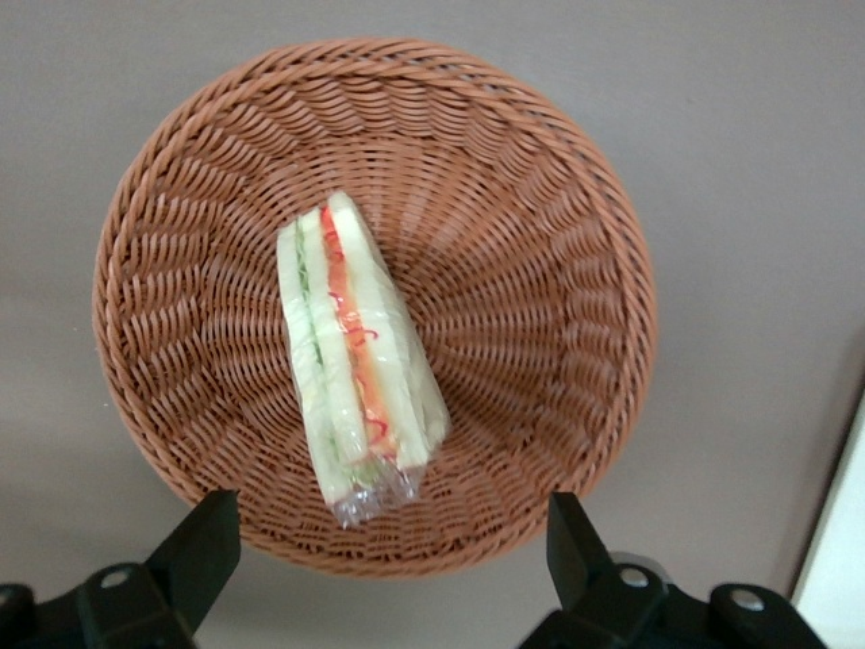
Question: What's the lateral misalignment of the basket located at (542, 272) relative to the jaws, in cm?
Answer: 7.5 centimeters right, approximately.

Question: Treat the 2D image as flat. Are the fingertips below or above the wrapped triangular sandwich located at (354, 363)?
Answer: In the 2D image, the fingertips are below the wrapped triangular sandwich located at (354, 363).

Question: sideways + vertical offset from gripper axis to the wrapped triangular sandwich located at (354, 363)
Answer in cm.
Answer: Shift 2.2 centimeters left and 2.8 centimeters up.

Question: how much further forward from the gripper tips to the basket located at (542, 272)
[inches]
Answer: The basket located at (542, 272) is 6.0 inches ahead.

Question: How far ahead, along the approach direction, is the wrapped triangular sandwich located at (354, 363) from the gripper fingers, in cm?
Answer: Approximately 6.8 centimeters.

